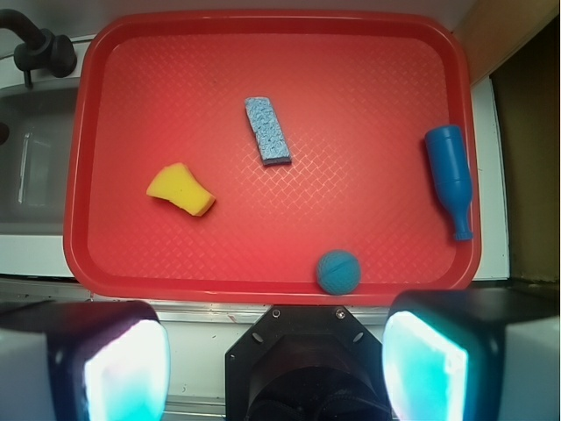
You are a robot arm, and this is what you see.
Going straight from the blue bottle toy @ 450,177 to the spot at pixel 516,17 covers 14.8 cm.
The Euclidean distance from the pale blue sponge block @ 267,130 to the red tray @ 263,35 measures 11.2 cm.
The range from the camera to the red tray @ 263,35 is 30.4 cm.
